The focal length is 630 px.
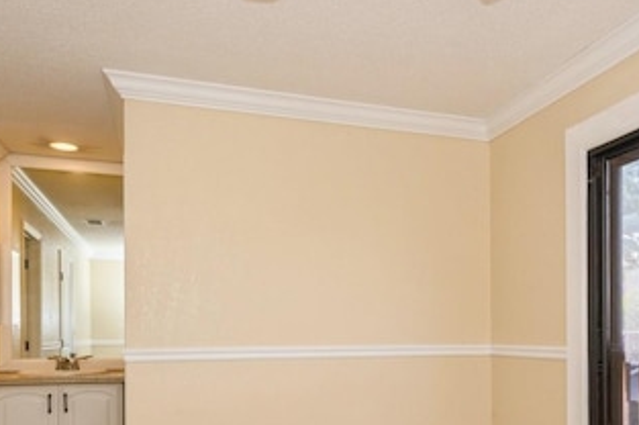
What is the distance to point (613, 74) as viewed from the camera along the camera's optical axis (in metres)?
2.86

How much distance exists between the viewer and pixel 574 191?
3.06 metres

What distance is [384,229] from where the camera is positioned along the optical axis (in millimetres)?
3734

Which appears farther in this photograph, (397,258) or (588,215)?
(397,258)

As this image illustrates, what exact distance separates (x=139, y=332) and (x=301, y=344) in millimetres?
862

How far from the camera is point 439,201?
3.85 meters

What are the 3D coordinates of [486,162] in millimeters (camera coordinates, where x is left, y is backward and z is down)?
(-1066, -3958, -309)

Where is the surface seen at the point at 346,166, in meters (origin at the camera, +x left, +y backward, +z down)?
(-0.16, -3.72, -0.26)

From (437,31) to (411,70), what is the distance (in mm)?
435

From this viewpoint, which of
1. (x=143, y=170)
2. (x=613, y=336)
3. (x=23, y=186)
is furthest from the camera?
(x=23, y=186)

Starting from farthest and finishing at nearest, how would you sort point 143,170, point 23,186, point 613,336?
point 23,186, point 143,170, point 613,336

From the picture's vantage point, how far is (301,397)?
136 inches

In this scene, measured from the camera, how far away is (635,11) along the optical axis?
2568 millimetres

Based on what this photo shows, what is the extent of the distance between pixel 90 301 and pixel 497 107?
139 inches

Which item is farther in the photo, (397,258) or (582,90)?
(397,258)

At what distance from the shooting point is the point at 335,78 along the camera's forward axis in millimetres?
3364

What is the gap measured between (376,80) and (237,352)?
1628 mm

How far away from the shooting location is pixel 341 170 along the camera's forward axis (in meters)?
3.71

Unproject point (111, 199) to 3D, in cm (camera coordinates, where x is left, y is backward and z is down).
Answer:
(164, -516, -9)

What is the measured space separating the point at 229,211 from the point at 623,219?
202 cm

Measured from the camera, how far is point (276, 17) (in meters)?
2.73

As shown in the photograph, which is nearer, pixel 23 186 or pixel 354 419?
pixel 354 419

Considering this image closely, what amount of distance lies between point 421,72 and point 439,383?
1801 millimetres
